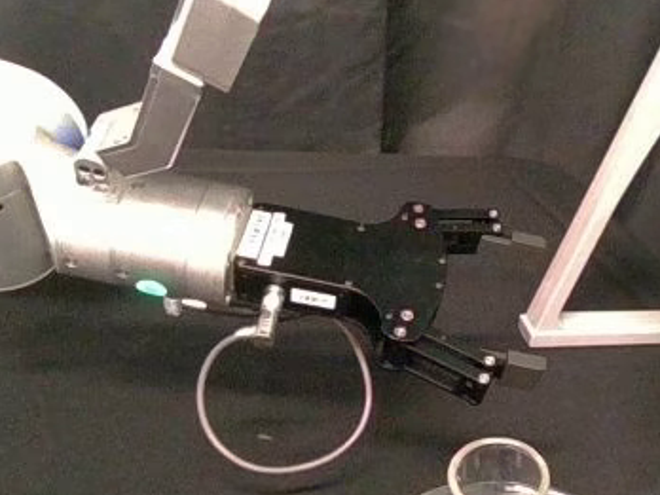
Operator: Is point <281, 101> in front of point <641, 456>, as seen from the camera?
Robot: Nope.
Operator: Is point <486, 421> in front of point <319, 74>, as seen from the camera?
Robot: Yep.
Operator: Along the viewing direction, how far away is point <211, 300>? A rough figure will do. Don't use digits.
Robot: Three hundred fifty-eight millimetres.
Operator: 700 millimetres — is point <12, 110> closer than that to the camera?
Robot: Yep.
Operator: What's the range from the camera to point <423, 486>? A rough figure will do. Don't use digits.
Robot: Three hundred eighty-three millimetres.
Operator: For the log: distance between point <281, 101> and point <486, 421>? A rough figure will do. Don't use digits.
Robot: Four hundred forty-two millimetres.
